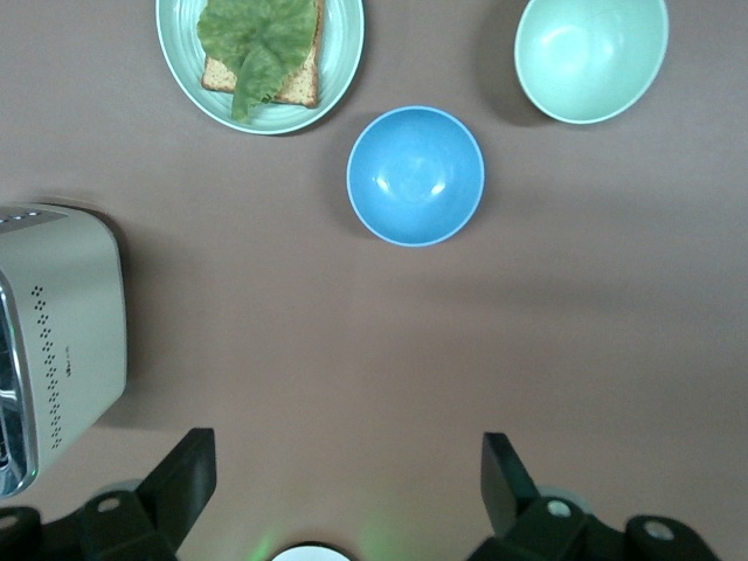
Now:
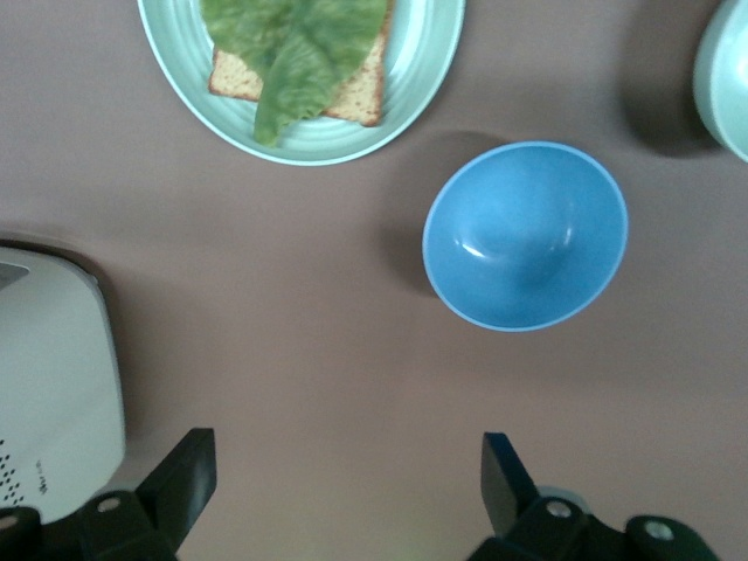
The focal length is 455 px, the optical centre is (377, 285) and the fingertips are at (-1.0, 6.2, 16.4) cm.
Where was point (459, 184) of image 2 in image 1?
[367, 136]
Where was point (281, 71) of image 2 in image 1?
[248, 68]
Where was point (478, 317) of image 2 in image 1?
[391, 236]
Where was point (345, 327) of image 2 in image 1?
[301, 264]
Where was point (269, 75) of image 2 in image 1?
[240, 71]
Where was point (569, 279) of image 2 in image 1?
[451, 206]
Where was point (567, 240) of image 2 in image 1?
[446, 177]
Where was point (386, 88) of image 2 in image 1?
[320, 82]
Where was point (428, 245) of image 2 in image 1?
[350, 183]
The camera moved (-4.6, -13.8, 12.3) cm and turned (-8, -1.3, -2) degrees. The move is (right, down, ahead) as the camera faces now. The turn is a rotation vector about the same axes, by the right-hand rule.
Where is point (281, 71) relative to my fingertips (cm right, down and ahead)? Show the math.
In image 1: (248, 68)
Lens distortion: small
Corrected for the turn = (248, 68) rotated by (8, 1.3, 2) degrees = (258, -19)
Parallax in y = -19 - 71 = -90 px
Pixels from centre = -19 - 285 = -304 px
Depth = (focal length * move down - pixels from centre * move ahead) / parallax = (455 * (-13.8) - (-304) * 12.3) / (-90) = (-6279 - (-3739.2)) / (-90) = -2539.8 / (-90) = 28.2 cm
Right of the camera ~ -6.1 cm
Down from the camera ~ -13.4 cm
Offset = (right, down, depth) - fingertips = (-6.1, -13.4, 28.2) - (-1.0, 6.2, 16.4) = (-5.1, -19.6, 11.8) cm
Between the fingers? no
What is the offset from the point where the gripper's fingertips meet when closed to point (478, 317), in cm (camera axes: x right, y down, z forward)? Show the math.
In image 1: (391, 236)
Lens distortion: small
Corrected for the turn = (391, 236) rotated by (8, 1.3, 2) degrees = (405, 171)
Parallax in y = 171 - 317 = -146 px
Pixels from centre = 171 - 285 = -114 px
Depth = (focal length * move down - pixels from centre * move ahead) / parallax = (455 * (-13.8) - (-114) * 12.3) / (-146) = (-6279 - (-1402.2)) / (-146) = -4876.8 / (-146) = 33.4 cm
Right of the camera = (x - centre x) * depth / focal length = (478 - 377) * 33.4 / 455 = 7.4 cm
Down from the camera = (y - centre y) * depth / focal length = (317 - 285) * 33.4 / 455 = 2.3 cm
Offset = (right, down, depth) - fingertips = (7.4, 2.3, 33.4) - (-1.0, 6.2, 16.4) = (8.4, -3.9, 17.0) cm
Between the fingers? no
